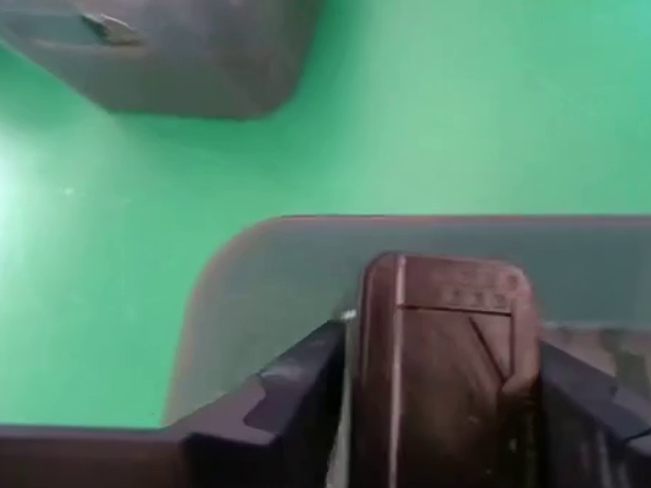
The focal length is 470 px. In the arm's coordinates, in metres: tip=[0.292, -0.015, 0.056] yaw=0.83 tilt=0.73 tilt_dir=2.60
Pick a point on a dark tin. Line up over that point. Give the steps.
Dark tin: pixel (441, 380)
Spot straight below the gripper: (408, 345)
Gap right in the picture ≈ 0.007 m
Gap up in the picture ≈ -0.011 m
Picture right, in the arm's axes = (cos(yaw), sin(yaw)) = (cos(0.83), sin(0.83)) = (0.675, 0.738)
Picture up, in the arm's axes = (-sin(yaw), cos(yaw)) = (-0.738, 0.675)
Move = gap right × picture right + gap up × picture up = 0.007 × (0.675, 0.738) + (-0.011) × (-0.738, 0.675) = (0.013, -0.002) m
New position = tip + move = (0.292, -0.015) + (0.013, -0.002) = (0.305, -0.017) m
Distance to move = √(0.013² + (-0.002)²) = 0.013 m
Lined up already (within 0.02 m)? 0.013 < 0.02, so yes
